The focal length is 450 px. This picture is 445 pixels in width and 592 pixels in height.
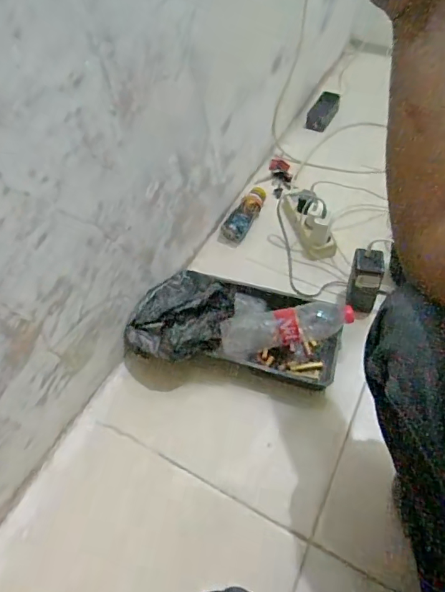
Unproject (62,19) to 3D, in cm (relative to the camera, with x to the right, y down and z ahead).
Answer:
(-17.0, -29.2, 44.9)

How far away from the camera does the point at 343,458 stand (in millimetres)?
740

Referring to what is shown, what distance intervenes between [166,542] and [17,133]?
1.948 ft

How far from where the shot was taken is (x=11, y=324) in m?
0.582

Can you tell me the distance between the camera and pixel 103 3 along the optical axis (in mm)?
520

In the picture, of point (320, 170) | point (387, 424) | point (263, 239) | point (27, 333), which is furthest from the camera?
point (320, 170)

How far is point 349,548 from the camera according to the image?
0.689m

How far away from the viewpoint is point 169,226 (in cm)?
81.6

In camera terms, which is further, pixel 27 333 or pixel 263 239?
pixel 263 239

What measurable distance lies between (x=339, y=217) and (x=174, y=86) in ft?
1.746

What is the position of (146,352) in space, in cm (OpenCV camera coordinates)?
(-12.5, 8.7, 79.2)

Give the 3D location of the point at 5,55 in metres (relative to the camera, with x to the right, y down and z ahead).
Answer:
(-0.208, -0.230, 0.415)

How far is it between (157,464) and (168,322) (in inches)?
8.54

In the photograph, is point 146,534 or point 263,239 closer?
point 146,534

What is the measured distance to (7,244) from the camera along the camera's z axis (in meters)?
0.519

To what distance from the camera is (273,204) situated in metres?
1.050

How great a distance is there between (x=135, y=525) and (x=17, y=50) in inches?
25.65

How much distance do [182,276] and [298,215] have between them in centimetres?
33.0

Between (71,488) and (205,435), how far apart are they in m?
0.211

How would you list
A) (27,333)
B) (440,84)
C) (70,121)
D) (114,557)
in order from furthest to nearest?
(114,557) > (27,333) > (70,121) > (440,84)

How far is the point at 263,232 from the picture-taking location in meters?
1.016

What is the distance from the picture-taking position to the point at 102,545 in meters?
0.730
